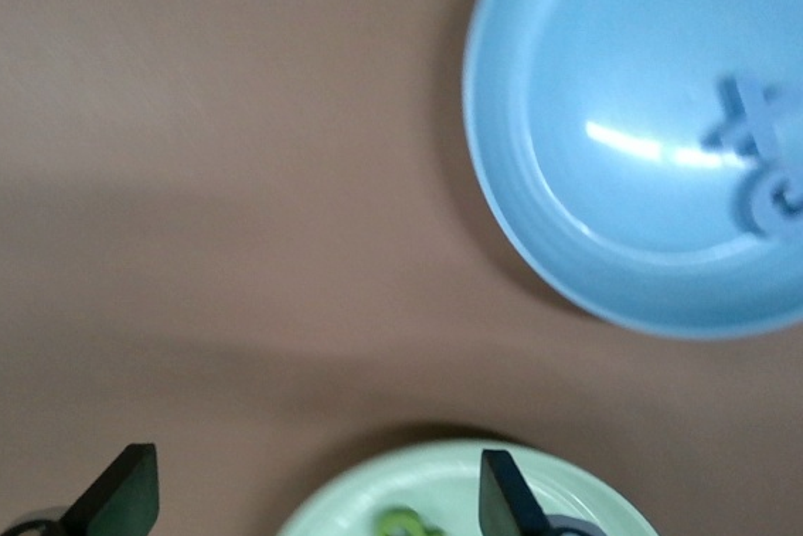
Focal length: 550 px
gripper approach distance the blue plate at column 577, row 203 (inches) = 3.2
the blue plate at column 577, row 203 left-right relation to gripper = right
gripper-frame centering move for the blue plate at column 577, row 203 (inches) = 4.2 right; 3.3 up
